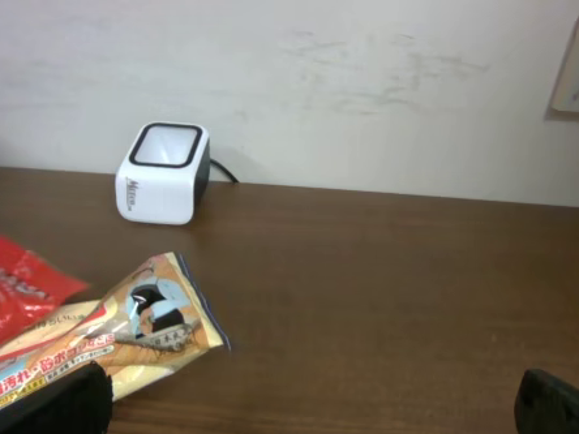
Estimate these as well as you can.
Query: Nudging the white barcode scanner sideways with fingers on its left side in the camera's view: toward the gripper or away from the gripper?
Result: toward the gripper
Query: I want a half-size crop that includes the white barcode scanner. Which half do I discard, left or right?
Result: right
